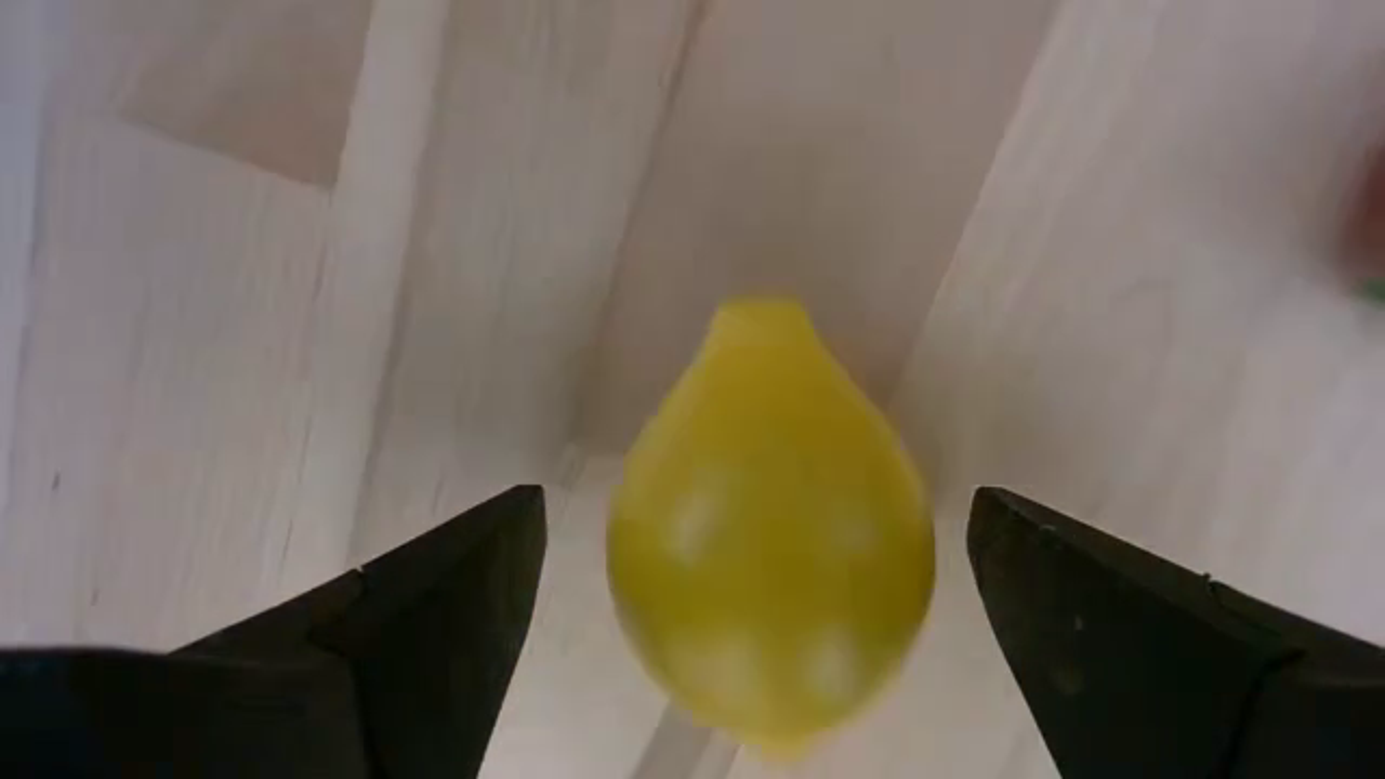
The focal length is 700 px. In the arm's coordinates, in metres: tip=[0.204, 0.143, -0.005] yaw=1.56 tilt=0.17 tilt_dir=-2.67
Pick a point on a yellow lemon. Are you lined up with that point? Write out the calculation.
Yellow lemon: pixel (771, 531)
Where the gripper would land: (763, 518)
Gap right in the image ≈ 0.001 m
Gap up in the image ≈ 0.009 m
Image right, in the arm's axes = (cos(yaw), sin(yaw)) = (cos(1.56), sin(1.56)) = (0.011, 1.000)
Image up, in the arm's axes = (-sin(yaw), cos(yaw)) = (-1.000, 0.011)
Move = gap right × image right + gap up × image up = 0.001 × (0.011, 1.000) + 0.009 × (-1.000, 0.011) = (-0.009, 0.001) m
New position = tip + move = (0.204, 0.143) + (-0.009, 0.001) = (0.195, 0.144) m
Length of the move = √((-0.009)² + 0.001²) = 0.009 m
Lined up (within 0.02 m)? 0.009 < 0.02, so yes
